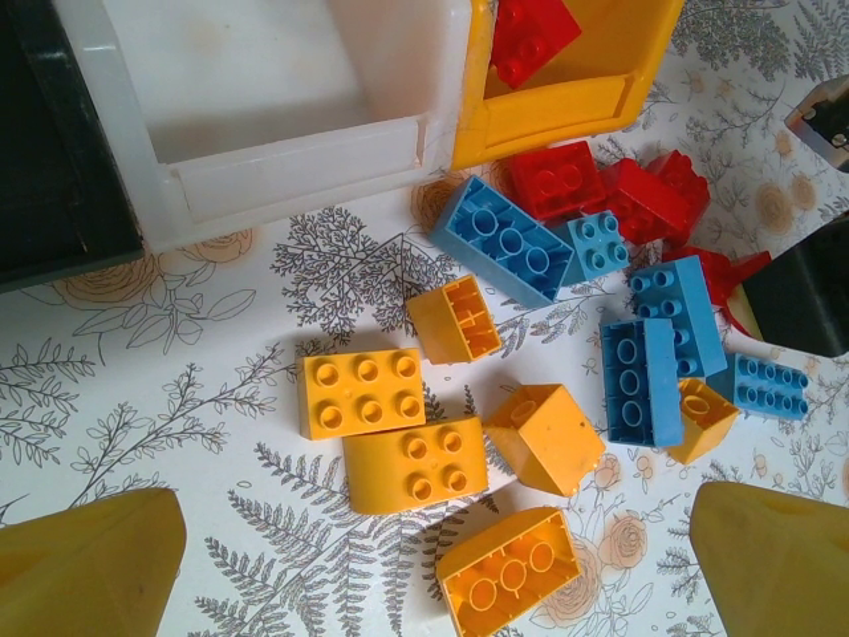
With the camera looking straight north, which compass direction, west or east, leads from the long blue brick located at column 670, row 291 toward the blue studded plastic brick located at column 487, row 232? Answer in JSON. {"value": "west"}
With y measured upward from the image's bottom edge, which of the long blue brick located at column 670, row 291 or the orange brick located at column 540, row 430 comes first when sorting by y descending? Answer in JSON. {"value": "the long blue brick"}
